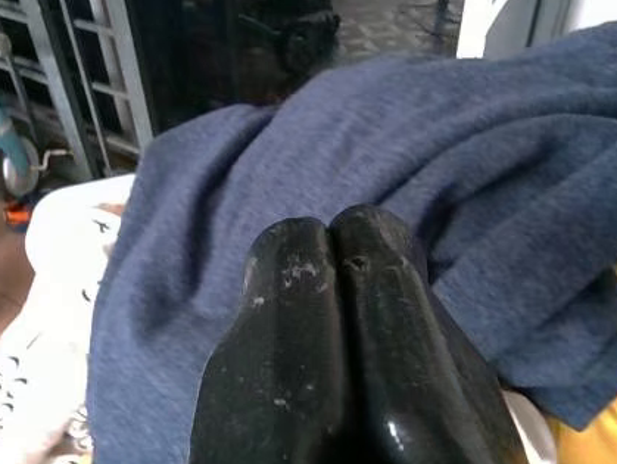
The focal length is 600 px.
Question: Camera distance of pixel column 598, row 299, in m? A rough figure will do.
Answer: 0.14m.

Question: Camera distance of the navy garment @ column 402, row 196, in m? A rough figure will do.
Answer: 0.14m.

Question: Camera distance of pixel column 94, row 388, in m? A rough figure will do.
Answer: 0.16m.

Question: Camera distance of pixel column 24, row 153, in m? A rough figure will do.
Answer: 0.99m.

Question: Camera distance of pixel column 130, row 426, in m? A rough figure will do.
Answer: 0.15m.

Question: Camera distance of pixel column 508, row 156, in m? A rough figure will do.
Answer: 0.14m.

